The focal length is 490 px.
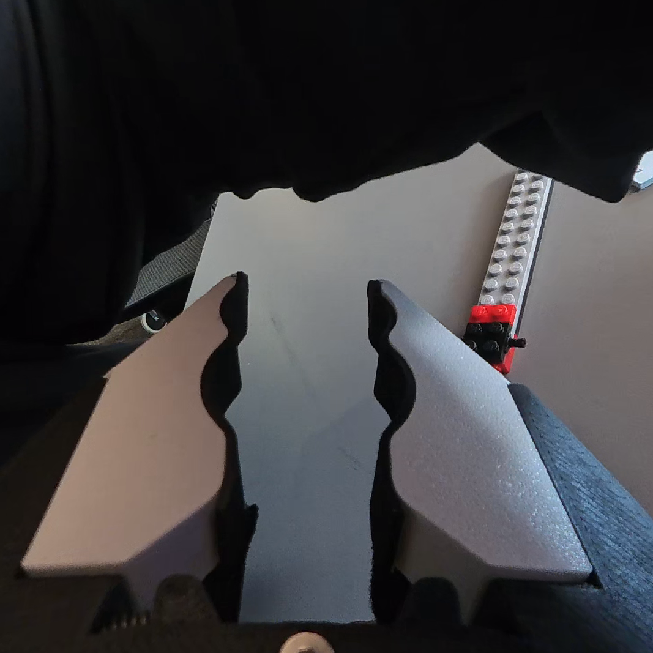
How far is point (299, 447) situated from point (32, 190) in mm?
138

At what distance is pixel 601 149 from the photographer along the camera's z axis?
9.0 centimetres

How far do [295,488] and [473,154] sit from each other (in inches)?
7.94

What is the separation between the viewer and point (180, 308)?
498 millimetres

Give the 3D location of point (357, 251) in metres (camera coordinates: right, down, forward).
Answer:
(0.017, -0.042, 0.279)

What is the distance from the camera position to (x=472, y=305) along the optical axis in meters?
0.210

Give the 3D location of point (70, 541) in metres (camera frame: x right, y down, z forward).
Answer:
(-0.034, 0.029, 0.064)

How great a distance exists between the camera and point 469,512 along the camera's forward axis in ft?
0.235

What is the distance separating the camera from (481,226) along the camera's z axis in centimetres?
23.7

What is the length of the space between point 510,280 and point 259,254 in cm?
18.9

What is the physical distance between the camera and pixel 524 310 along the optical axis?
0.195 m

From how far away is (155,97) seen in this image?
137mm

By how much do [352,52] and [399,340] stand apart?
0.058 metres

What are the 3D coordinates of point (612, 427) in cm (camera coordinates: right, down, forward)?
(8.5, 3.1, 15.2)

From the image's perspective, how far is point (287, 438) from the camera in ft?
0.722

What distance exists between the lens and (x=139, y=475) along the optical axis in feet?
0.241
